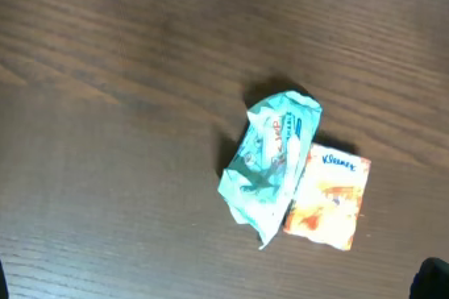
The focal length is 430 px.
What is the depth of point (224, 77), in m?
0.363
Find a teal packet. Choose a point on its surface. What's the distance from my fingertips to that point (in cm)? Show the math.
Where the fingertips would meet: at (202, 282), depth ≈ 9.5 cm
Teal packet: at (262, 174), depth ≈ 31.9 cm
Forward = object depth - fingertip depth = 31.9 - 9.5 = 22.4 cm
Right of the fingertips ≈ 4.3 cm
Down from the fingertips ≈ -0.2 cm
Distance = sqrt(forward^2 + right^2 + down^2) = sqrt(22.4^2 + 4.3^2 + (-0.2)^2) = 22.8 cm
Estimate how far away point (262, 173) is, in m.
0.320
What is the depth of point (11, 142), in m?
0.327
